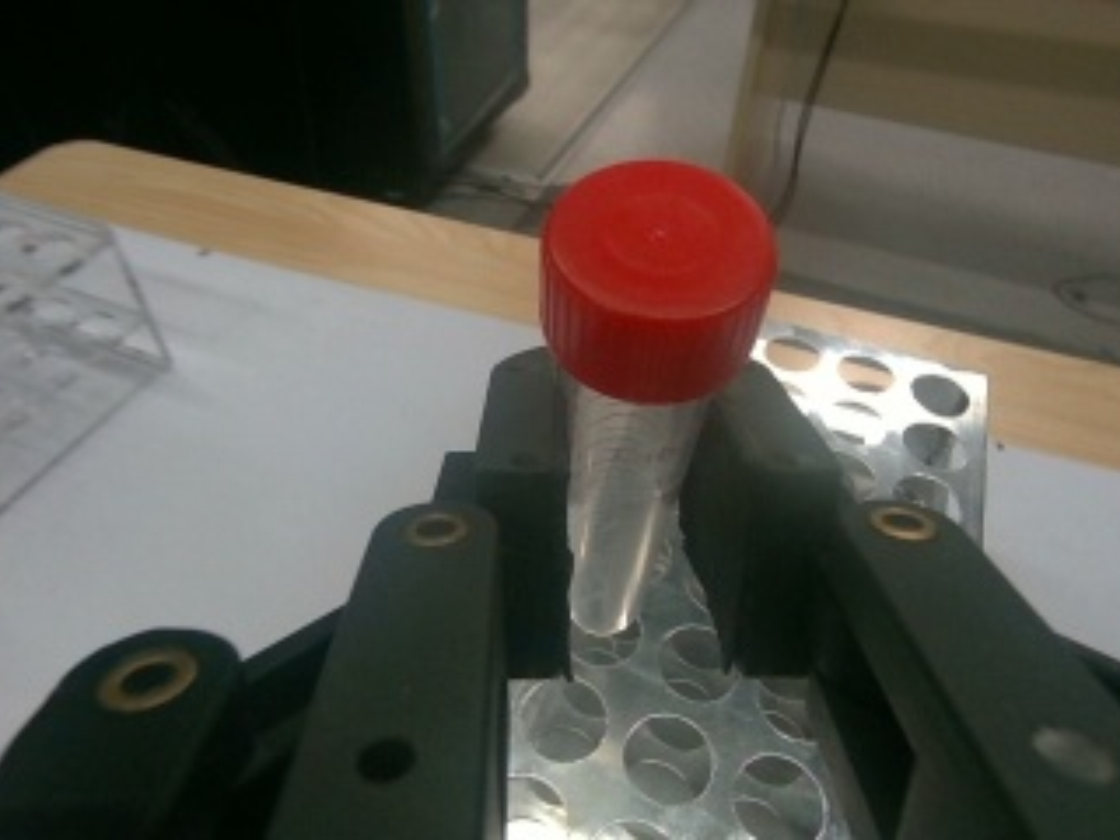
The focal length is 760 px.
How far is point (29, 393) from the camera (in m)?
0.290
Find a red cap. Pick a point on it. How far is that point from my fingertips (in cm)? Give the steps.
Where the fingertips would meet: at (629, 464), depth ~ 11.2 cm
Red cap: at (659, 243), depth ~ 5.8 cm
Ahead = object depth - fingertip depth = 5.8 - 11.2 = -5.4 cm
Right of the fingertips ~ -0.2 cm
Down from the fingertips ~ -2.0 cm
Total distance = sqrt(ahead**2 + right**2 + down**2) = sqrt((-5.4)**2 + (-0.2)**2 + (-2.0)**2) = 5.8 cm
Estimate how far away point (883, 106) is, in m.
1.298
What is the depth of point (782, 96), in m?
1.360
